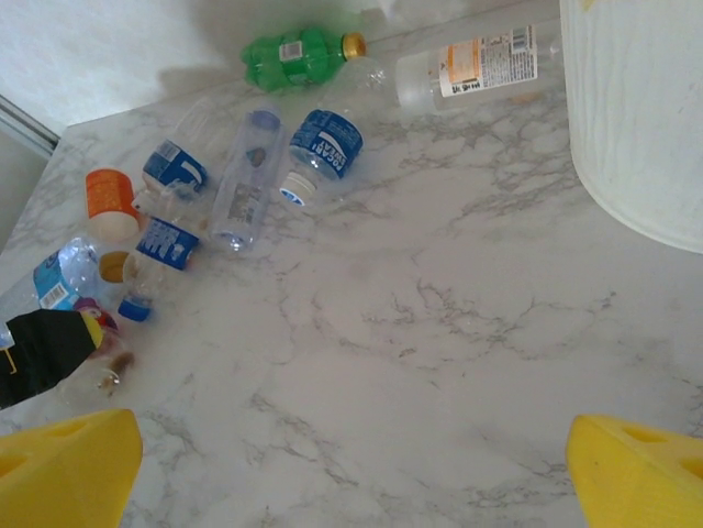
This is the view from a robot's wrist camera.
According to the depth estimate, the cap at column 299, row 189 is 42.3 cm from the camera.
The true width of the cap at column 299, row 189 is 3.2 cm.
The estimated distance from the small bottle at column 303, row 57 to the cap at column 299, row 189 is 18.2 cm.
